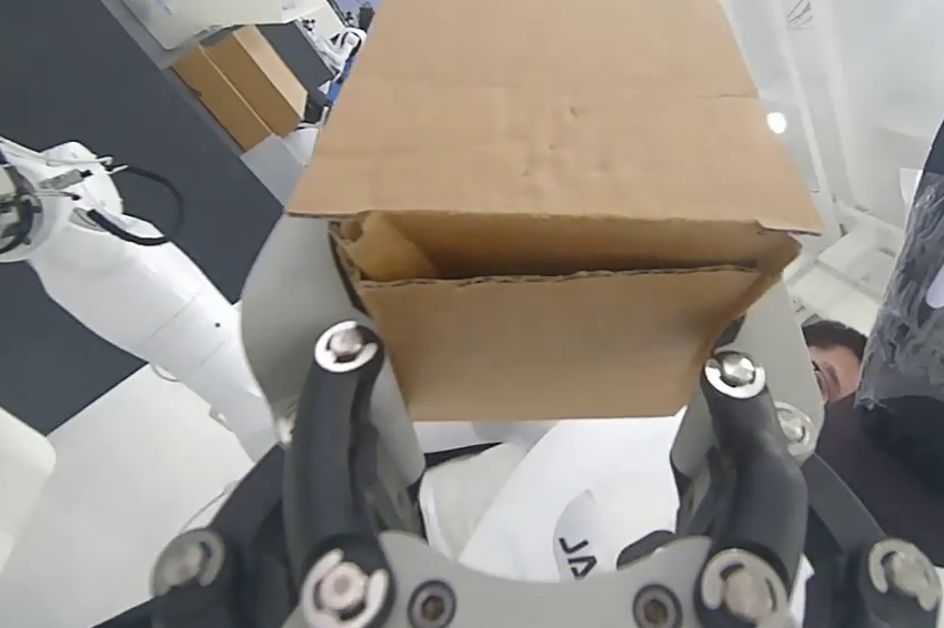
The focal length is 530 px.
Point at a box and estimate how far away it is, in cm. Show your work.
Location: (549, 184)
Edges: (291, 200), (808, 196)
Size in pixels = √((808 − 291)² + (200 − 196)²) = 517 px
True size ≈ 8.3 cm
Depth = focal length × true size ÷ size in pixels = 530 × 8.3 ÷ 517 = 8.5 cm
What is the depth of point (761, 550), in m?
0.066
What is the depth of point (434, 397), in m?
0.123
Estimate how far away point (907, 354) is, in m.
0.267
